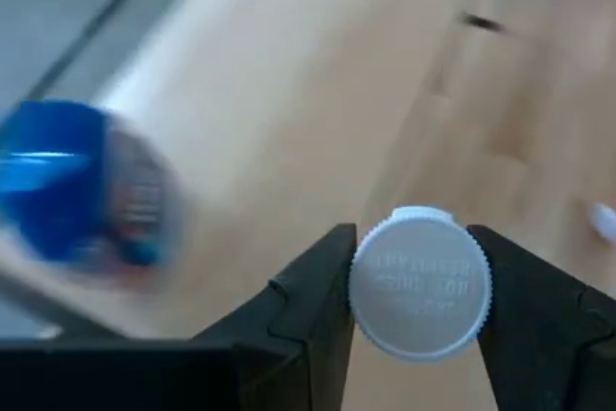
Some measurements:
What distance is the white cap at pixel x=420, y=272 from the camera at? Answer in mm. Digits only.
86
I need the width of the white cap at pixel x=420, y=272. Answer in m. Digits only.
0.026
